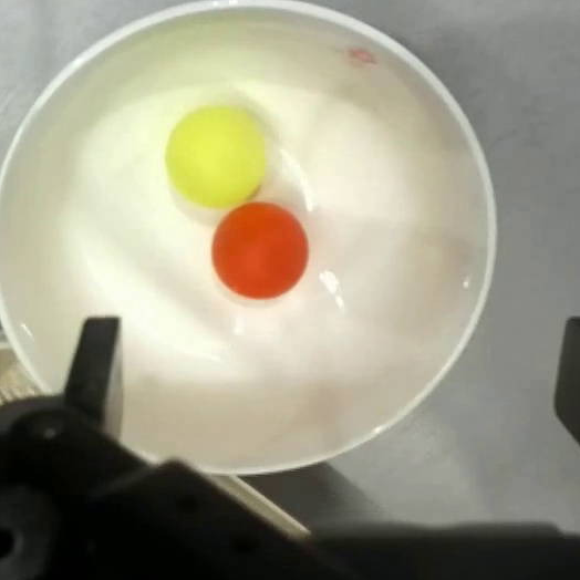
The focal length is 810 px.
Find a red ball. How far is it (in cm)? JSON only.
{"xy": [260, 251], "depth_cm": 31.7}
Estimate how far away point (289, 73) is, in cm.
30.8
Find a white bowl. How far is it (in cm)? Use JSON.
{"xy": [387, 205], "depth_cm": 32.2}
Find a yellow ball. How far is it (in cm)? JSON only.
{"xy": [216, 156], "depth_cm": 30.5}
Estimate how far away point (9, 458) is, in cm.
11.2
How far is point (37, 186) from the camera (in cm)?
29.8
